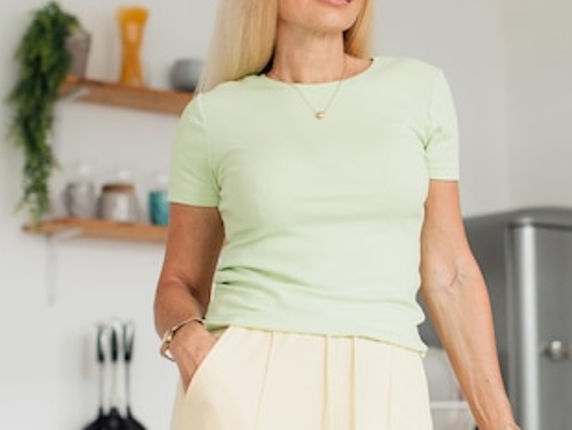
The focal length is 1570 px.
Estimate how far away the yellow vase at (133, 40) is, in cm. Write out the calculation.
Edges: (133, 6), (133, 86)
Real size ≈ 21.7 cm
Size in the image = 86 - 6 = 80 px
Distance from the camera = focal length × real size / size in the image = 1570 × 21.7 / 80 = 425.9 cm
